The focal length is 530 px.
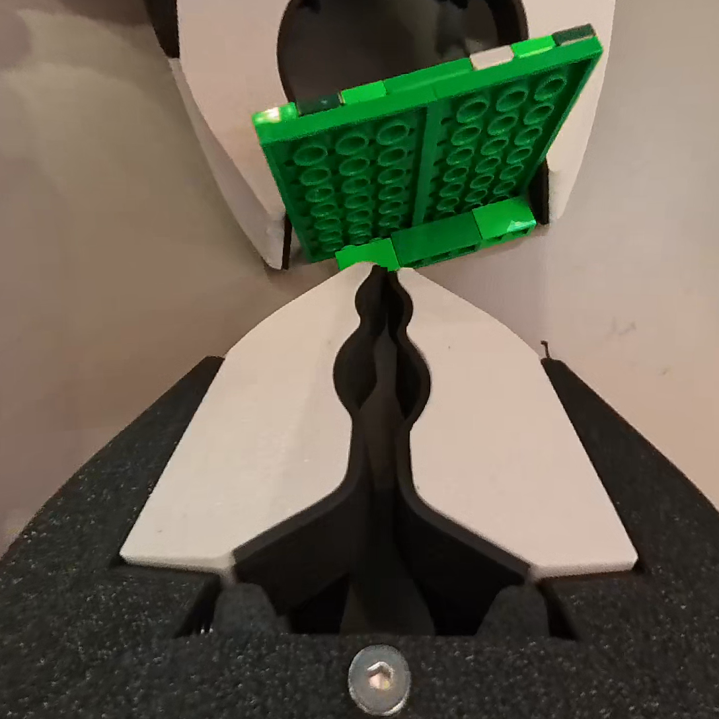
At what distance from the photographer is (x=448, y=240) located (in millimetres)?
144

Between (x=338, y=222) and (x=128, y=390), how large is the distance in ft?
0.24

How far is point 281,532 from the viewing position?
69 millimetres

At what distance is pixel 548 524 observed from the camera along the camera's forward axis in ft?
0.23

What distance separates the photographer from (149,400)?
148mm

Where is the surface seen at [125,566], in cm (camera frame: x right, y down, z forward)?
(-2.7, 2.4, 6.7)

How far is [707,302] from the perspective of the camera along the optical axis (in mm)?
145

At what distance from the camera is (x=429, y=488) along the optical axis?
0.07 meters

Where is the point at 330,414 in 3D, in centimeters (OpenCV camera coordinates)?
(-0.4, 0.8, 8.4)

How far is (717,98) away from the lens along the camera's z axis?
156mm

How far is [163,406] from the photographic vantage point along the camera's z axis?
87 mm

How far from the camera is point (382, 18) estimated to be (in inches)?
6.57

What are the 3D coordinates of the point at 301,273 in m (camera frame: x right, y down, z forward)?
(-0.016, -0.026, 0.153)
